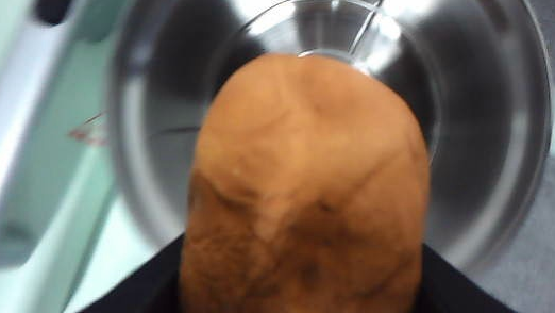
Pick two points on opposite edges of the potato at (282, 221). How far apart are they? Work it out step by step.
Real span ~ 4.5 cm
Endpoints: (188, 212), (422, 235)
Apparent span = sqrt((422 - 188)**2 + (235 - 212)**2) = 235 px
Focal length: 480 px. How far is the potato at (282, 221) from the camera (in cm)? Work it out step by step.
Depth = focal length * real span / apparent span = 480 * 4.5 / 235 = 9.2 cm
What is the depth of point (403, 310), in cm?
8.7
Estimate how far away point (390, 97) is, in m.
0.098
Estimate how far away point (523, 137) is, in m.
0.164
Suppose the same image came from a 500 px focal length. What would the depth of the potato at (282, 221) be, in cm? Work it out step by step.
Depth = focal length * real span / apparent span = 500 * 4.5 / 235 = 9.6 cm
